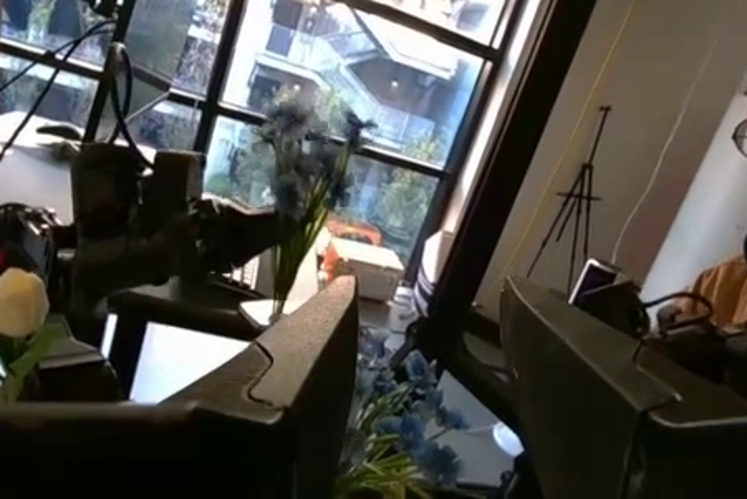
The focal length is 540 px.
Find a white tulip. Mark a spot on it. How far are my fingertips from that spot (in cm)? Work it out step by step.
Where the fingertips would meet: pixel (435, 299), depth ≈ 11.0 cm
White tulip: pixel (19, 302), depth ≈ 33.2 cm
Forward = object depth − fingertip depth = 33.2 − 11.0 = 22.2 cm
Right of the fingertips ≈ -23.9 cm
Down from the fingertips ≈ 4.1 cm
Total distance = √(forward² + right² + down²) = √(22.2² + (-23.9)² + 4.1²) = 32.9 cm
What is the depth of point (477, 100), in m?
3.534
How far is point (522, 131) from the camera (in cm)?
52.6
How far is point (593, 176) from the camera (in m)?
3.446
